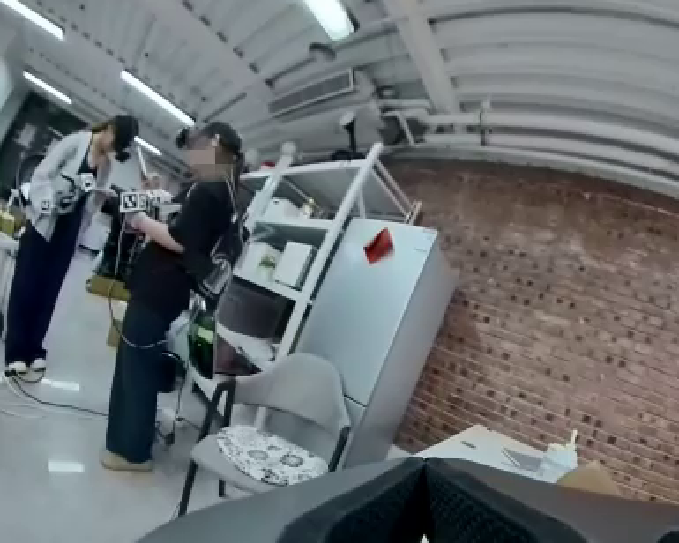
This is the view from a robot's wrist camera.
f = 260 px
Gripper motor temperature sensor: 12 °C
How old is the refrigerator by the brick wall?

I can't tell how old it is from the photo.

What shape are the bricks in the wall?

Rectangular

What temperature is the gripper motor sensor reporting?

The gripper motor temperature sensor reads 12 °C.

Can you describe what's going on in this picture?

Two people wearing headgear and holding devices with black-and-white markers stand in a bright room with shelves, a chair, a tall pale cabinet-like appliance and a brick wall.

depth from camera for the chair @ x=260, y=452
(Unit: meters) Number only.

0.82

